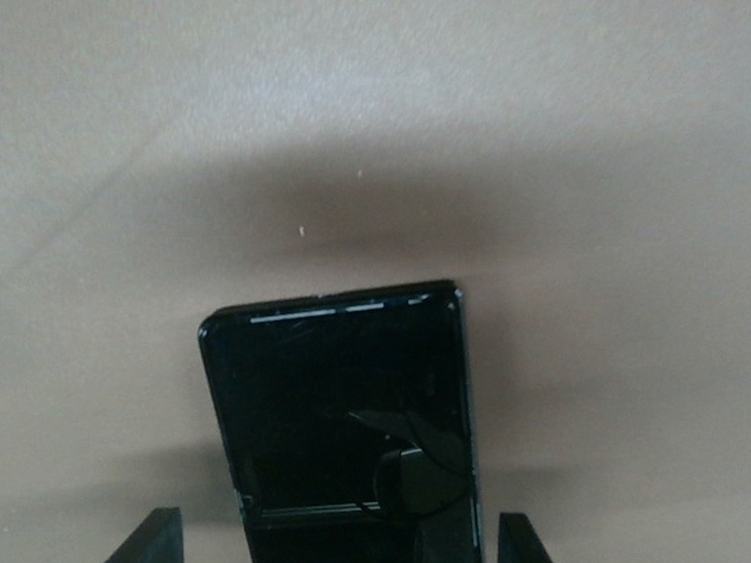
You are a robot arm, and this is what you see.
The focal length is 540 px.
Prompt: Where does the phone at column 350, row 452 lie vertically with respect to the gripper's line of approach, according to the wrist camera in inches? Digits only. Count down as positive.
Response: -1.0

